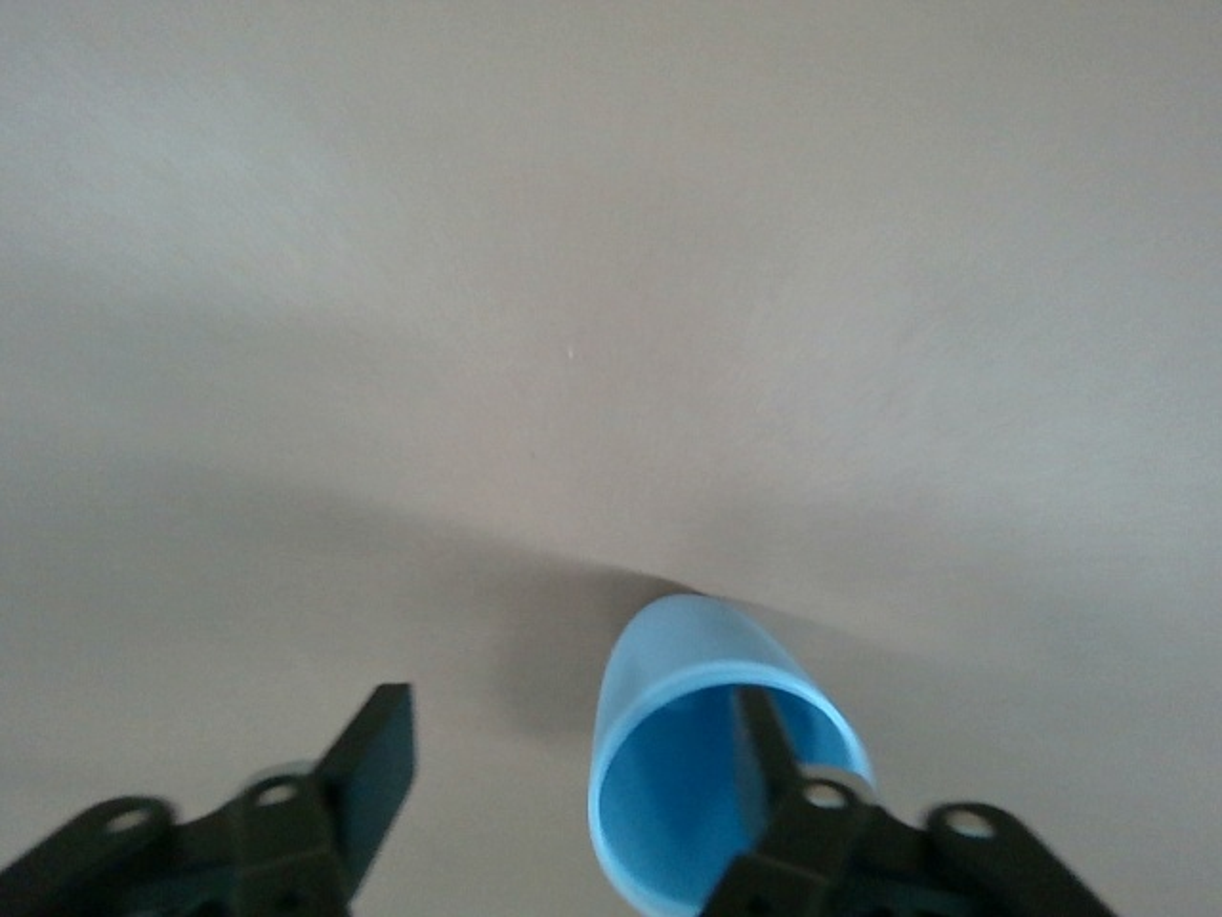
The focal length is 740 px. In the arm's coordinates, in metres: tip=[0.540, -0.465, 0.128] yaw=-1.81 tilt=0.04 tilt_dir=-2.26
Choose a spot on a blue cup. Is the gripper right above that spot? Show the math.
Blue cup: pixel (669, 831)
Where the gripper would land: (579, 588)
Error right in the image ≈ 0.027 m
Error up in the image ≈ -0.056 m
Image right, in the arm's axes = (cos(yaw), sin(yaw)) = (cos(-1.81), sin(-1.81)) = (-0.237, -0.972)
Image up, in the arm's axes = (-sin(yaw), cos(yaw)) = (0.972, -0.237)
Move = error right × image right + error up × image up = 0.027 × (-0.237, -0.972) + (-0.056) × (0.972, -0.237) = (-0.061, -0.013) m
New position = tip + move = (0.540, -0.465) + (-0.061, -0.013) = (0.479, -0.478) m
Length of the move = √((-0.061)² + (-0.013)²) = 0.062 m
Lined up (within 0.02 m)? 0.062 ≥ 0.02, so no
